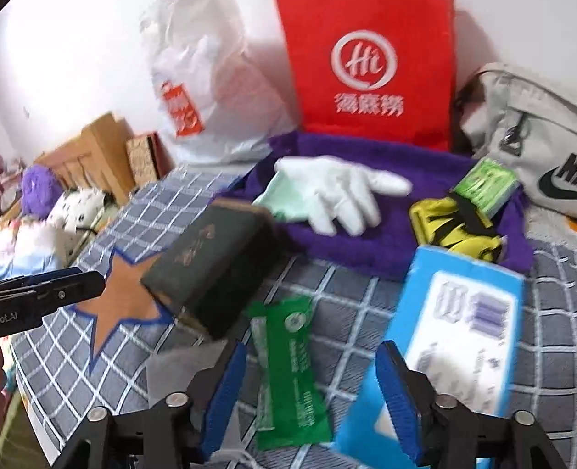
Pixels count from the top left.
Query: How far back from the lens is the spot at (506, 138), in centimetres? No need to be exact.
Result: It's about 27 cm away.
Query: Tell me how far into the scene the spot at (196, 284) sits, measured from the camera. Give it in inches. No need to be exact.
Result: Maybe 8 in.
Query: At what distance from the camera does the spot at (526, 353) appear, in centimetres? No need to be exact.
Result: Roughly 16 cm.
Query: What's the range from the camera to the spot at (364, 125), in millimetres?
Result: Depth: 381 mm.
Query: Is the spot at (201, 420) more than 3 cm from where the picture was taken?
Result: yes
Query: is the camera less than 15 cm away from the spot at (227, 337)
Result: no
